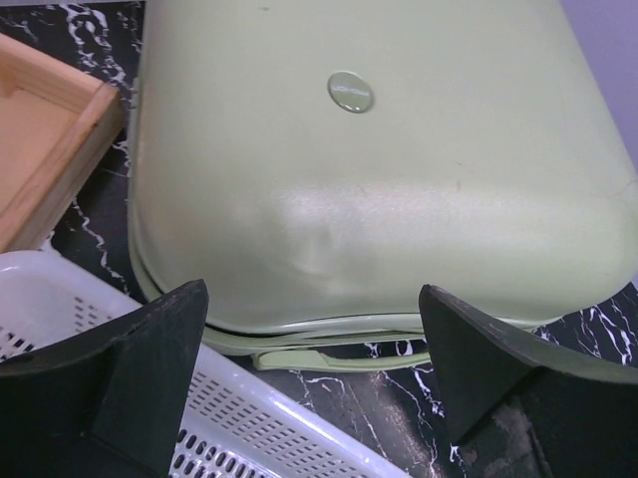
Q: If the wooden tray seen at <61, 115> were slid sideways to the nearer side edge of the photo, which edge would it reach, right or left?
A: left
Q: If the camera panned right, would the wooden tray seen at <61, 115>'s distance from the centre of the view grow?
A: yes
